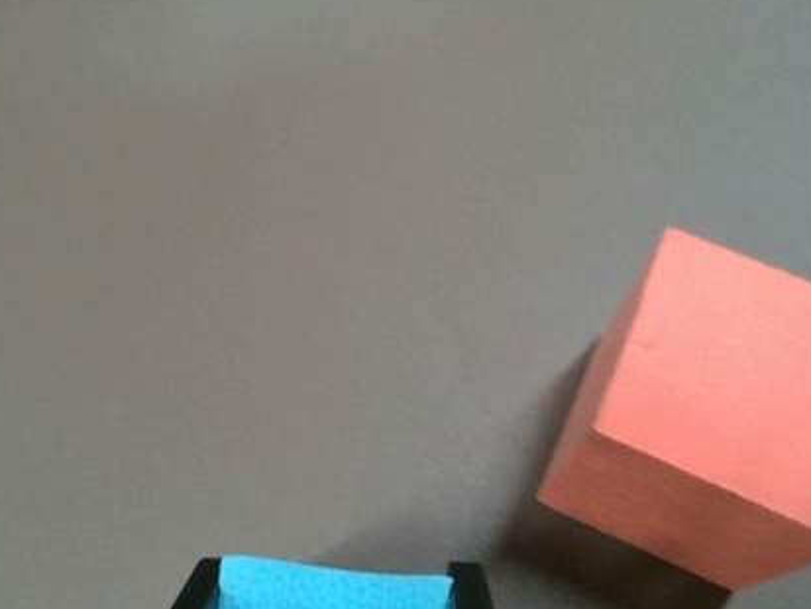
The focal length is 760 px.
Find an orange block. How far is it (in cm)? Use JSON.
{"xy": [719, 444], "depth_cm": 16.7}
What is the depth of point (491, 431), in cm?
23.0
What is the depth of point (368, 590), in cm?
14.4
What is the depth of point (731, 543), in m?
0.184
